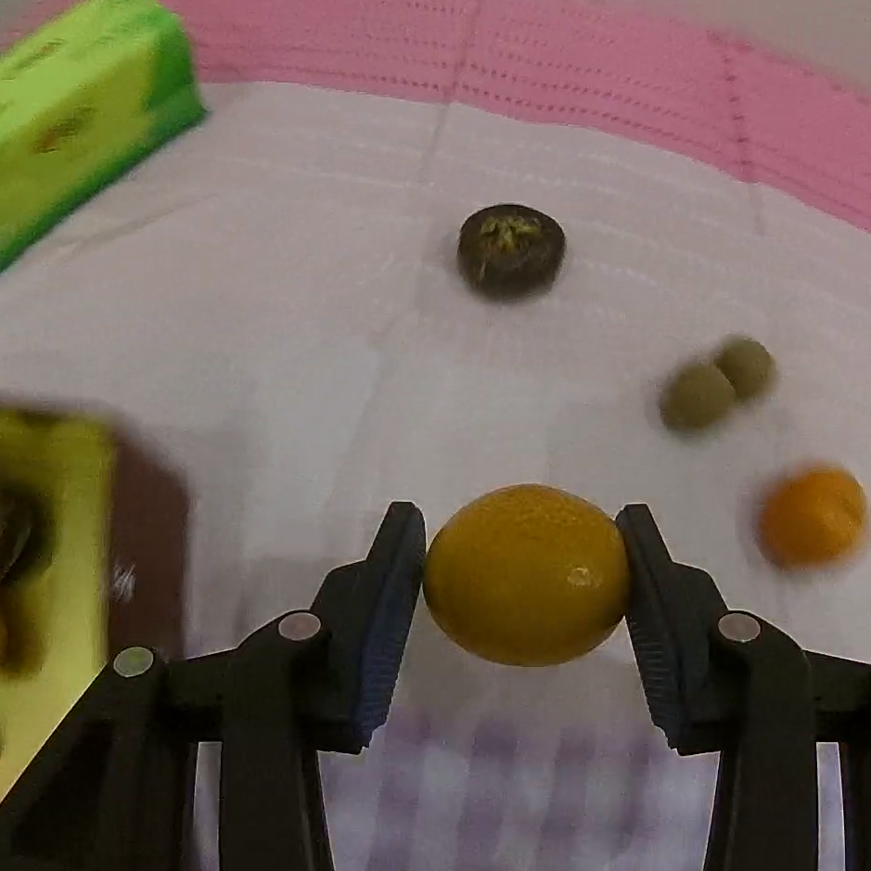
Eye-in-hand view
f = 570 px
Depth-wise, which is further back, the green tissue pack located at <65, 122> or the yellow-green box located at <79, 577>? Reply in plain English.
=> Seen from the camera, of the green tissue pack located at <65, 122> and the yellow-green box located at <79, 577> the further one is the green tissue pack.
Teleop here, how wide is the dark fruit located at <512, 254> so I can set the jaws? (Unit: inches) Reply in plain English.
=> The span of the dark fruit located at <512, 254> from edge to edge is 1.6 inches.
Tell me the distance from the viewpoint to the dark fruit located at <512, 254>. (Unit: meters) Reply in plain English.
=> In camera coordinates, the dark fruit located at <512, 254> has a depth of 0.199 meters.
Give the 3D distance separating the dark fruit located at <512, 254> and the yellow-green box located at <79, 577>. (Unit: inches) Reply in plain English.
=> distance from the dark fruit located at <512, 254> to the yellow-green box located at <79, 577> is roughly 6.7 inches
